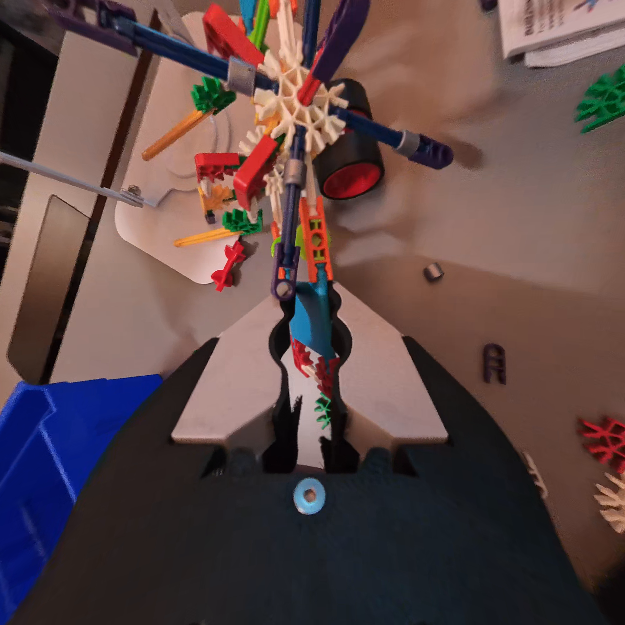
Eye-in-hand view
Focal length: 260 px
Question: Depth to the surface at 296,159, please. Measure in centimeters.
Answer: 10.2

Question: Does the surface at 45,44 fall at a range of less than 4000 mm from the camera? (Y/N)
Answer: Y

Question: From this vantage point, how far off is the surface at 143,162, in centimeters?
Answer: 27.4

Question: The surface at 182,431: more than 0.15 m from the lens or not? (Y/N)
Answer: N

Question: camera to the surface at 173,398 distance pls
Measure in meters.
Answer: 0.072

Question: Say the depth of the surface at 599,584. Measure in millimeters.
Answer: 141

